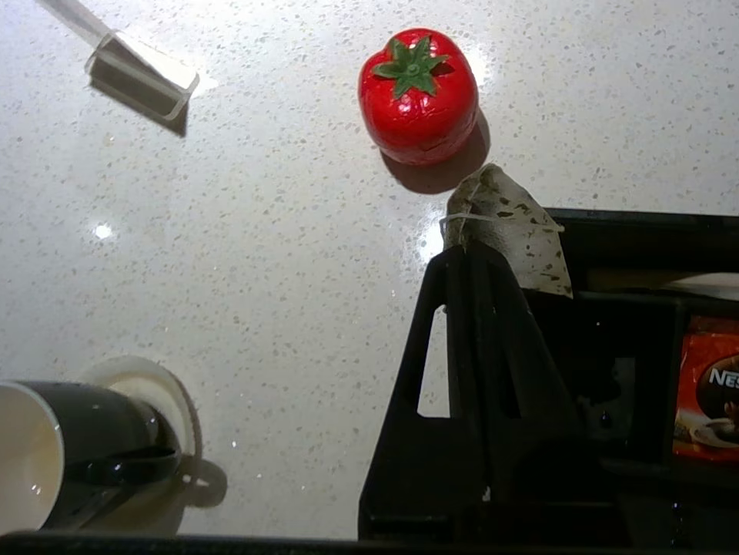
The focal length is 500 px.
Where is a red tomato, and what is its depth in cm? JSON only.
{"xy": [419, 93], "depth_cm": 27.7}
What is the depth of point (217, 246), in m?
0.348
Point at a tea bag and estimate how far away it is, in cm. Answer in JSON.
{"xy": [497, 216], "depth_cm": 14.2}
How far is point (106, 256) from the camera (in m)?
0.359
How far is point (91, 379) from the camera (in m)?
0.352
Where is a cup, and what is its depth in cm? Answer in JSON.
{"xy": [35, 438], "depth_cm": 29.0}
